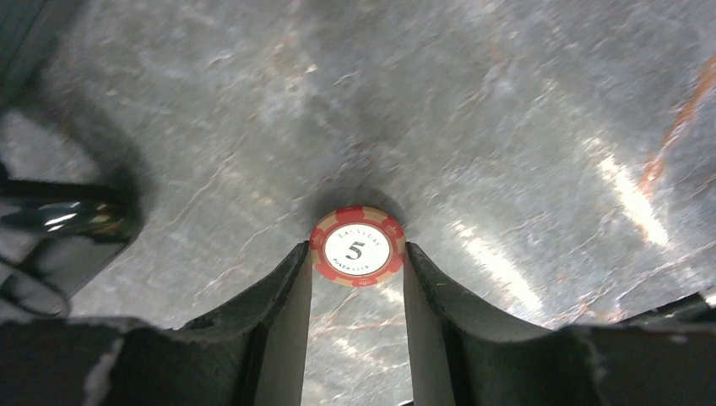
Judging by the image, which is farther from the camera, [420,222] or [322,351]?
[322,351]

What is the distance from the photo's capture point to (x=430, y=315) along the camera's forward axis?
3.07 inches

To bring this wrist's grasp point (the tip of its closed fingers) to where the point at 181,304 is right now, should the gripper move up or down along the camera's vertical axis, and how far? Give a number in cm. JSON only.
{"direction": "down", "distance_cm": 3.4}

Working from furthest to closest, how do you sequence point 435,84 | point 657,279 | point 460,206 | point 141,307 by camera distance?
point 141,307, point 657,279, point 460,206, point 435,84

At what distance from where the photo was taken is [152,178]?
0.144 metres

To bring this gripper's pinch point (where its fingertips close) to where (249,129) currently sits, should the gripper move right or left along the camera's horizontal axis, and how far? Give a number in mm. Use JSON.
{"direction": "left", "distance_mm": 39}

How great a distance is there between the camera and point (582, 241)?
0.507 feet

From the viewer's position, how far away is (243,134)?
13.1cm

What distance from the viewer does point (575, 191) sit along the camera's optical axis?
14.0 centimetres

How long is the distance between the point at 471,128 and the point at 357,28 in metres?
0.050

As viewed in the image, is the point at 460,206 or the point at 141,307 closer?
the point at 460,206

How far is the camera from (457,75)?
115 millimetres

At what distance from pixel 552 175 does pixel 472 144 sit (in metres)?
0.034

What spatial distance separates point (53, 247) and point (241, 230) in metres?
0.069

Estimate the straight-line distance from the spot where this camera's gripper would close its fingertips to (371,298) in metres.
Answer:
0.044

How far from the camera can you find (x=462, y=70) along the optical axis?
11.4cm

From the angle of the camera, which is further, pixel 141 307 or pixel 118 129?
pixel 141 307

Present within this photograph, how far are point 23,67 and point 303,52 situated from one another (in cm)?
8.0

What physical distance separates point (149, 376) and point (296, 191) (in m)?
0.114

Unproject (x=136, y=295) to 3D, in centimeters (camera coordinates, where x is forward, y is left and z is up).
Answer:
(19.0, 11.9, -4.8)

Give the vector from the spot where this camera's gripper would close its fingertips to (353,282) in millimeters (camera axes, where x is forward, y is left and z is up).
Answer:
(5, 2, -14)

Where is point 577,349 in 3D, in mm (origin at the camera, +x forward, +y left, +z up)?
(32, -19, -13)

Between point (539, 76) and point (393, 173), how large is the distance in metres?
0.058

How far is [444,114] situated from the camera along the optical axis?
0.123 metres

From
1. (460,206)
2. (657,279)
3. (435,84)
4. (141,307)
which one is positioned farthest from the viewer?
(141,307)

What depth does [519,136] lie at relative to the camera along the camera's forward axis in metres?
0.127

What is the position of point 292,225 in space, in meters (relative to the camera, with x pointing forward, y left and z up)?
(0.156, 0.030, -0.009)
